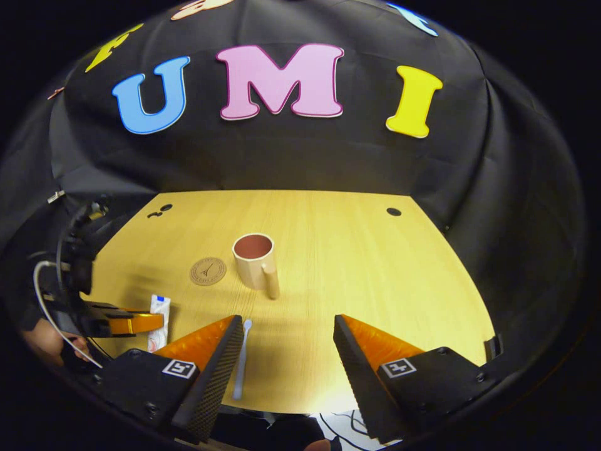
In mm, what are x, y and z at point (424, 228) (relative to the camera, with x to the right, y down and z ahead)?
(371, 9, 522)

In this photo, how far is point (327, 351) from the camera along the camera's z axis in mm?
248

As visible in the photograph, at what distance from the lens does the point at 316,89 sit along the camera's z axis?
1.450 feet

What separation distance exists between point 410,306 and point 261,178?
2.028ft

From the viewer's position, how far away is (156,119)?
17.21 inches

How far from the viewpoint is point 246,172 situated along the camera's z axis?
0.656m

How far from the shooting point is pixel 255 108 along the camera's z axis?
0.479m

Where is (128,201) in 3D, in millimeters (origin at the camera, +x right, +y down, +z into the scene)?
(-773, -133, 658)

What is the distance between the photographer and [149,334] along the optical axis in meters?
0.211

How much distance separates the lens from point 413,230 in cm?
51.3

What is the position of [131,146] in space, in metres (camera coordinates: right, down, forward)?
(-0.611, -0.343, 0.487)

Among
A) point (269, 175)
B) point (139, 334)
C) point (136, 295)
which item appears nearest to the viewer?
point (139, 334)

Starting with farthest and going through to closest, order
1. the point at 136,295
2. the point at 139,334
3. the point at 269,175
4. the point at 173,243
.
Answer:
the point at 269,175 > the point at 173,243 > the point at 136,295 > the point at 139,334

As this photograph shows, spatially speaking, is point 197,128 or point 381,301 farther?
point 197,128

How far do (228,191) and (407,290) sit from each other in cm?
68.4

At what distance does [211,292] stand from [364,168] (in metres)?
0.621

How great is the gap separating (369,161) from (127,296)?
0.821 meters

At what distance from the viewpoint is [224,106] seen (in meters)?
0.463

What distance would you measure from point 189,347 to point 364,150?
0.685 meters

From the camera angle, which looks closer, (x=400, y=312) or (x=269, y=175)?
(x=400, y=312)

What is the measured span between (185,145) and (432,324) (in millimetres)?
858

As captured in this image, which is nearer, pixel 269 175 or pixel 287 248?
pixel 287 248

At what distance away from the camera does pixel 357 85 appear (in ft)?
1.401
